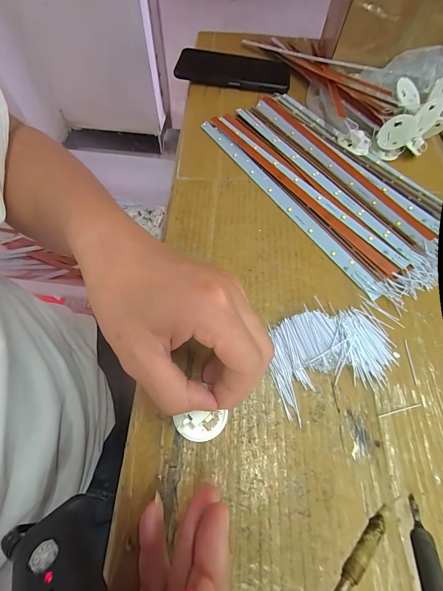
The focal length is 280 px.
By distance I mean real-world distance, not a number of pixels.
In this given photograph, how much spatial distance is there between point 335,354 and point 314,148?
0.833ft

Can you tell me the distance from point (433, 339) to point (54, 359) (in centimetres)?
35.5

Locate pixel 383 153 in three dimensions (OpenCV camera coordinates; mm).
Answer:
(200, -175, 350)

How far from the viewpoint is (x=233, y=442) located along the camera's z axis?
0.20 m

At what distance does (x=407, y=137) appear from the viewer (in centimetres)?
33.1

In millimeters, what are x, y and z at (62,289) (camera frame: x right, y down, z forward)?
(-290, -11, 518)

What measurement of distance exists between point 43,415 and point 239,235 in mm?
245

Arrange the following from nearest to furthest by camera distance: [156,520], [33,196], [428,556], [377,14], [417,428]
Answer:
[428,556] → [156,520] → [417,428] → [33,196] → [377,14]

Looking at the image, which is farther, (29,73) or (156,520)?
(29,73)

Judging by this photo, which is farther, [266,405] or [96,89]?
[96,89]

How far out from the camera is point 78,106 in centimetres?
135.3

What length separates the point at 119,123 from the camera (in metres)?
1.43

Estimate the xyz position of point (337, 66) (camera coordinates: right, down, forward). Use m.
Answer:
(0.169, -0.335, 0.414)

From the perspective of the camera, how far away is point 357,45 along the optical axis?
413mm

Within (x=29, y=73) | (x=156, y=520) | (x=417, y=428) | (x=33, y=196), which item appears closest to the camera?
(x=156, y=520)

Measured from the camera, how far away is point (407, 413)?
0.21 metres

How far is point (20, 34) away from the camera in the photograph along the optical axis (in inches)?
41.59

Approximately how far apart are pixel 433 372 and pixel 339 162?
239 mm

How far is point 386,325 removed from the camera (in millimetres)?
247

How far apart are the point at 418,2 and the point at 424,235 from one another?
0.32 m

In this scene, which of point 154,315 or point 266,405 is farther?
point 266,405

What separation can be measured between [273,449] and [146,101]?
5.004ft

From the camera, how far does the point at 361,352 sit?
0.745 feet
